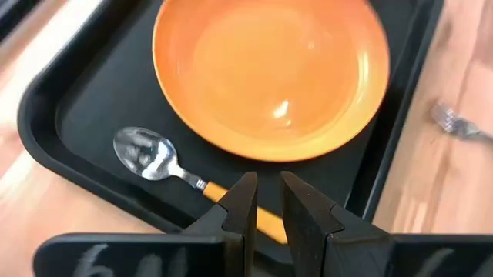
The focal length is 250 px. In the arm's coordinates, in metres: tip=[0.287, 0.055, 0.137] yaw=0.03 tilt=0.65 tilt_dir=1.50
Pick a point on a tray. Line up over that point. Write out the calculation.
Tray: pixel (93, 95)
Going straight down, the gripper lands at: (247, 203)
Gap right in the image ≈ -0.166 m
Gap up in the image ≈ 0.110 m
Image right, in the arm's axes = (cos(yaw), sin(yaw)) = (cos(0.03), sin(0.03)) = (1.000, 0.030)
Image up, in the arm's axes = (-sin(yaw), cos(yaw)) = (-0.030, 1.000)
Move = gap right × image right + gap up × image up = -0.166 × (1.000, 0.030) + 0.110 × (-0.030, 1.000) = (-0.169, 0.105) m
New position = tip + move = (0.287, 0.055) + (-0.169, 0.105) = (0.118, 0.160) m
Distance to move = √((-0.169)² + 0.105²) = 0.199 m
Lined up already (within 0.02 m)? 0.199 ≥ 0.02, so no
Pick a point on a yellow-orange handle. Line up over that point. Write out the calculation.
Yellow-orange handle: pixel (269, 224)
Going straight down, the gripper lands at: (247, 203)
Gap right in the image ≈ 0.021 m
Gap up in the image ≈ -0.021 m
Image right, in the arm's axes = (cos(yaw), sin(yaw)) = (cos(0.03), sin(0.03)) = (1.000, 0.030)
Image up, in the arm's axes = (-sin(yaw), cos(yaw)) = (-0.030, 1.000)
Move = gap right × image right + gap up × image up = 0.021 × (1.000, 0.030) + (-0.021) × (-0.030, 1.000) = (0.022, -0.020) m
New position = tip + move = (0.287, 0.055) + (0.022, -0.020) = (0.309, 0.035) m
Distance to move = √(0.022² + (-0.020)²) = 0.030 m
Lined up already (within 0.02 m)? 0.030 ≥ 0.02, so no
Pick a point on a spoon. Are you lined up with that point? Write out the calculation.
Spoon: pixel (144, 150)
Going straight down, the gripper lands at: (247, 203)
Gap right in the image ≈ -0.101 m
Gap up in the image ≈ 0.047 m
Image right, in the arm's axes = (cos(yaw), sin(yaw)) = (cos(0.03), sin(0.03)) = (1.000, 0.030)
Image up, in the arm's axes = (-sin(yaw), cos(yaw)) = (-0.030, 1.000)
Move = gap right × image right + gap up × image up = -0.101 × (1.000, 0.030) + 0.047 × (-0.030, 1.000) = (-0.102, 0.044) m
New position = tip + move = (0.287, 0.055) + (-0.102, 0.044) = (0.185, 0.099) m
Distance to move = √((-0.102)² + 0.044²) = 0.111 m
Lined up (within 0.02 m)? 0.111 ≥ 0.02, so no
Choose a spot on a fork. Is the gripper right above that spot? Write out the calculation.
Fork: pixel (457, 126)
Going straight down, the gripper lands at: (247, 203)
Gap right in the image ≈ 0.255 m
Gap up in the image ≈ 0.090 m
Image right, in the arm's axes = (cos(yaw), sin(yaw)) = (cos(0.03), sin(0.03)) = (1.000, 0.030)
Image up, in the arm's axes = (-sin(yaw), cos(yaw)) = (-0.030, 1.000)
Move = gap right × image right + gap up × image up = 0.255 × (1.000, 0.030) + 0.090 × (-0.030, 1.000) = (0.252, 0.098) m
New position = tip + move = (0.287, 0.055) + (0.252, 0.098) = (0.539, 0.153) m
Distance to move = √(0.252² + 0.098²) = 0.270 m
Lined up (within 0.02 m)? 0.270 ≥ 0.02, so no
